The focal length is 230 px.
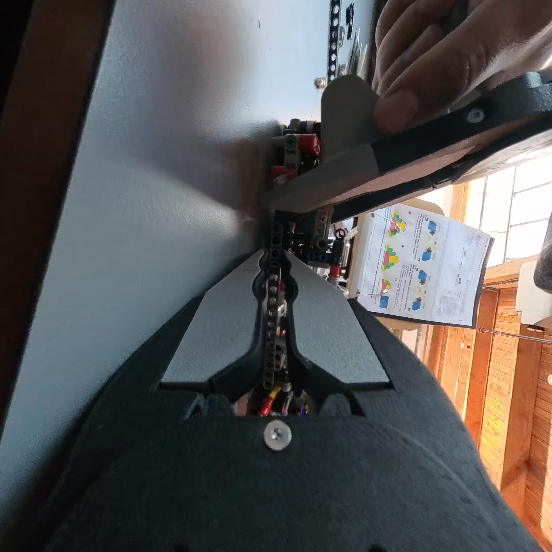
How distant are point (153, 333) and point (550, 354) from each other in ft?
16.47

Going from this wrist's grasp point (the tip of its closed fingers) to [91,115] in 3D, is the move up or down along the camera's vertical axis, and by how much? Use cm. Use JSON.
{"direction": "up", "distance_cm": 2.2}

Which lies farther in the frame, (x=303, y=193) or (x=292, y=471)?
(x=303, y=193)

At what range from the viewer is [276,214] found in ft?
0.52

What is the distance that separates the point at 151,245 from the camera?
73mm

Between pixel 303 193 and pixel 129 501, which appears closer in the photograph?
pixel 129 501

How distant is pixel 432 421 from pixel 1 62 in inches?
4.75

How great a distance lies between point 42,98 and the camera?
0.158 feet

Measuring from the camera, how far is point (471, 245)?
2.178 feet

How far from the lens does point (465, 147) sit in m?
0.10

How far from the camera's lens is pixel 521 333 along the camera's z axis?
3.58m

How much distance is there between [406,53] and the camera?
122 millimetres

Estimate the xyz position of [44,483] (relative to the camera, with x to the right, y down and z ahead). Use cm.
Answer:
(-5.5, 4.9, 5.5)

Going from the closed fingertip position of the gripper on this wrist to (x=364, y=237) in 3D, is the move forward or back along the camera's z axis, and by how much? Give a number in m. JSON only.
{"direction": "forward", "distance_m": 0.409}

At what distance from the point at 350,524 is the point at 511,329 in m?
5.71

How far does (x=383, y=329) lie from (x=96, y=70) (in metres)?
0.11

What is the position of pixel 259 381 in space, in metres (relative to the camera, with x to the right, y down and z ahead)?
(-0.013, 0.082, 0.180)

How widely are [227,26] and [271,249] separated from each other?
99mm

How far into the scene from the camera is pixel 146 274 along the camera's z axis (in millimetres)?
72

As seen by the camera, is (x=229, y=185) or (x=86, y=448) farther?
(x=229, y=185)

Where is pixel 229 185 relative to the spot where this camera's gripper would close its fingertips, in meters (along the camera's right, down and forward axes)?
(-0.021, -0.028, -0.045)

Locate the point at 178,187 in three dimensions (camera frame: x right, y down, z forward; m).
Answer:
(-0.033, -0.030, 0.079)

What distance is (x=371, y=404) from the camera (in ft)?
0.20

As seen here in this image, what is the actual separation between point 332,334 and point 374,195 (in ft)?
0.45

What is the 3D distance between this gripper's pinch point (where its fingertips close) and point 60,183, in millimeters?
113
